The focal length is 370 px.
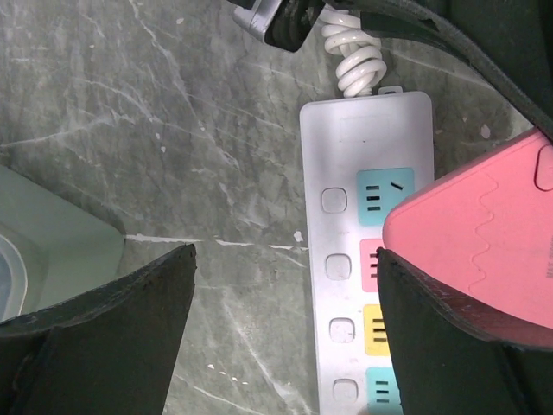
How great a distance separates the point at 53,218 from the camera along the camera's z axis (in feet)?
0.848

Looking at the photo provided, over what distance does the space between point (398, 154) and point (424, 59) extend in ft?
0.234

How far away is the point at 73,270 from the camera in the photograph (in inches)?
9.42

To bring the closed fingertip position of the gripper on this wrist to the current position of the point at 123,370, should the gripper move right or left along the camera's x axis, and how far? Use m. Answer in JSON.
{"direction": "left", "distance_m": 0.040}

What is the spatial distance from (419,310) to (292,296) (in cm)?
18.7

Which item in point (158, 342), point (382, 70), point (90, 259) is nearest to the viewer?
point (158, 342)

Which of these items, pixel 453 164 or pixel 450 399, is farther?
pixel 453 164

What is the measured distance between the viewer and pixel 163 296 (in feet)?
0.379

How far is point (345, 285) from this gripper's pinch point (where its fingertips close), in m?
0.098

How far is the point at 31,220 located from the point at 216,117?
0.136 meters

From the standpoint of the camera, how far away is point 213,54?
0.891 ft

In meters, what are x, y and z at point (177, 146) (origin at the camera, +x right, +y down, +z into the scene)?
(-0.074, -0.046, 0.286)

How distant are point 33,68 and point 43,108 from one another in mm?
32

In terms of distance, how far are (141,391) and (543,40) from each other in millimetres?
156

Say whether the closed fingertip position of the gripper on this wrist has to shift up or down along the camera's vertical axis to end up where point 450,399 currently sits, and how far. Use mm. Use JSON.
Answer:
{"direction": "down", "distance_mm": 21}

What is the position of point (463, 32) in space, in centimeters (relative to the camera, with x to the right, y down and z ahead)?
(6.1, -5.7, 11.7)

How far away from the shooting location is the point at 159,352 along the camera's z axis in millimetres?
112

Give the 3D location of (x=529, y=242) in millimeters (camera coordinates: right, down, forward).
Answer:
(92, 13, 129)

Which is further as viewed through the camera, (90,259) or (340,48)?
(90,259)

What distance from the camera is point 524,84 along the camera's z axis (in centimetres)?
11.5

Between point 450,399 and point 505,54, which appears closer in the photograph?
point 450,399

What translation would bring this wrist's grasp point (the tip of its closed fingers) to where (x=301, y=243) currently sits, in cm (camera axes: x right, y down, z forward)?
(1.4, 0.8, 12.0)

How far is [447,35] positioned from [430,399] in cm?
11.0

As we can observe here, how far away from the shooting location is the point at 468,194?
137mm

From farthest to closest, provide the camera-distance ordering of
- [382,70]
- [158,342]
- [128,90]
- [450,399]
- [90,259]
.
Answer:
[128,90], [90,259], [382,70], [158,342], [450,399]

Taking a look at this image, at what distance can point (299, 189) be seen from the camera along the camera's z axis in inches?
10.45

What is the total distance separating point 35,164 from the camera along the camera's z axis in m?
0.320
